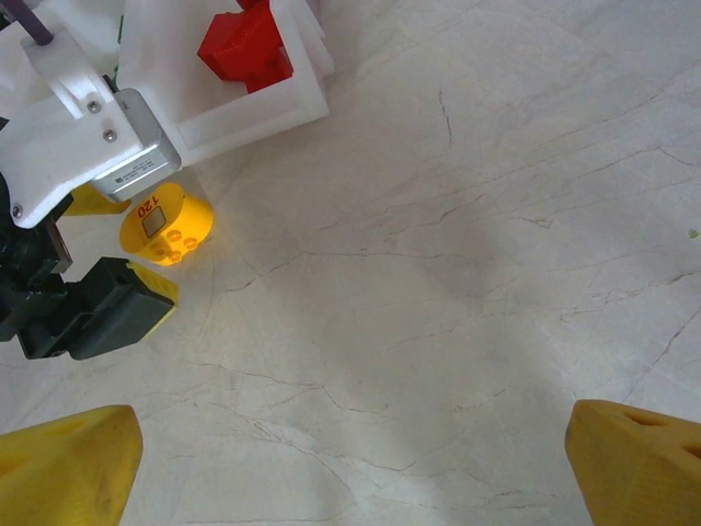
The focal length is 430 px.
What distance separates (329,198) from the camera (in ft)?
0.938

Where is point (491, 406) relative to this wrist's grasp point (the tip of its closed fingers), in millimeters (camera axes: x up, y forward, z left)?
(-35, 119, -70)

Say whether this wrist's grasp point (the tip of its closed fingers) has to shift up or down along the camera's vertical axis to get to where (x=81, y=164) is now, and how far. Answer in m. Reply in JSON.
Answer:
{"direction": "up", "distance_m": 0.080}

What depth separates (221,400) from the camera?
0.275 m

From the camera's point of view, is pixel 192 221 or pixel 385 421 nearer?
pixel 385 421

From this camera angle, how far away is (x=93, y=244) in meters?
0.374

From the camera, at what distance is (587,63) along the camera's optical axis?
0.240 m

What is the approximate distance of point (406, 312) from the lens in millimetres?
243

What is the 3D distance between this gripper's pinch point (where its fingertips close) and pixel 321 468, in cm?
16.4

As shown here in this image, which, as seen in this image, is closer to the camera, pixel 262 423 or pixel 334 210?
pixel 262 423

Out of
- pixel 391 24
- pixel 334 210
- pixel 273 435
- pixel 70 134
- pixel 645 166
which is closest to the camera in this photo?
pixel 70 134

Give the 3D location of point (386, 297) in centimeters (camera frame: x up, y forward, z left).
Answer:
(-1.9, 25.0, -2.4)

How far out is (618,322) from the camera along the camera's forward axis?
7.86 inches

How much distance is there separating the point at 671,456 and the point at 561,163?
19.7cm

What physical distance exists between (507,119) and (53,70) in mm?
229

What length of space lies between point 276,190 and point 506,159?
0.154m

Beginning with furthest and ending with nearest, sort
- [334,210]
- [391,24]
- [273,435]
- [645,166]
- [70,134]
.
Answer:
[391,24], [334,210], [273,435], [645,166], [70,134]

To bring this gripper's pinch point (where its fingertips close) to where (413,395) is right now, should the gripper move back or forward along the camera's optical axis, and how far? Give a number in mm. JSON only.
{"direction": "forward", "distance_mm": 135}

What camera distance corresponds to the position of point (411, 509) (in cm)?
21.3

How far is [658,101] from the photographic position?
0.721ft

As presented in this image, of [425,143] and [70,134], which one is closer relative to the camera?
[70,134]

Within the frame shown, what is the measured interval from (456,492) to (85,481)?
18.0cm

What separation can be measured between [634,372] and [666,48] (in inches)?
6.72

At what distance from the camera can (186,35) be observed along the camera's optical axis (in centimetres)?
32.4

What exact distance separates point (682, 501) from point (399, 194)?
0.218 metres

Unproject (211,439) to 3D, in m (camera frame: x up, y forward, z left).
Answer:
(-0.111, 0.270, 0.084)

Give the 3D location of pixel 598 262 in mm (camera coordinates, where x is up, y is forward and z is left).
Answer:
(1, 210, -124)
